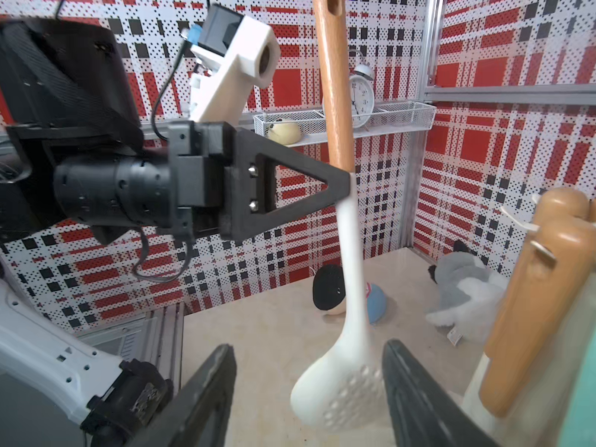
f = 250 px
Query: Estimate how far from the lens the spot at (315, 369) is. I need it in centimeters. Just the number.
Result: 17.9
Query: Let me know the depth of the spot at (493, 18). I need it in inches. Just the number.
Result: 20.0
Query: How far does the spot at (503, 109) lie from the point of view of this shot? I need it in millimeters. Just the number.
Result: 529
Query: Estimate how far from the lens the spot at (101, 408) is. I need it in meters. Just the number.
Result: 0.319
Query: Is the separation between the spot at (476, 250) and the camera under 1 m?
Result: Yes
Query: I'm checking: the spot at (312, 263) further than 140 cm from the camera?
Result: No
